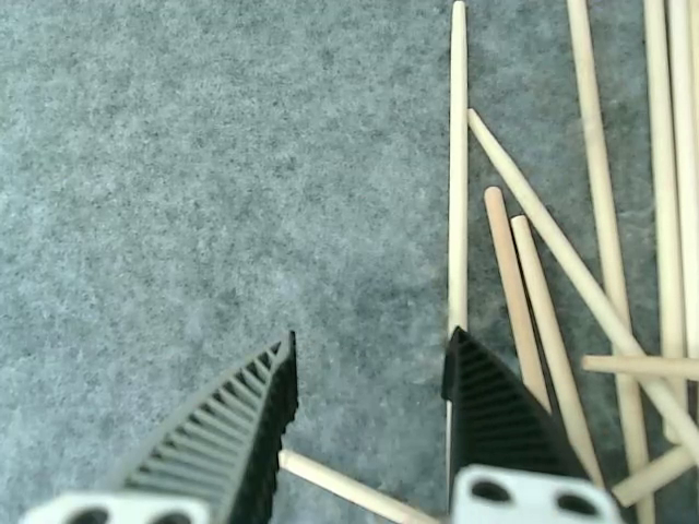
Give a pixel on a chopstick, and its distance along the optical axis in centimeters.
<458, 176>, 15.8 cm
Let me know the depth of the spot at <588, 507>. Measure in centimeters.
7.3 cm.
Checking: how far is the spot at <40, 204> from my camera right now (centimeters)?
18.0 cm.
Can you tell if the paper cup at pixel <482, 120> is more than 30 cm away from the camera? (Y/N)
Not in frame.
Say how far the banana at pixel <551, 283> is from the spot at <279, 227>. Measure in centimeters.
Not in this picture.
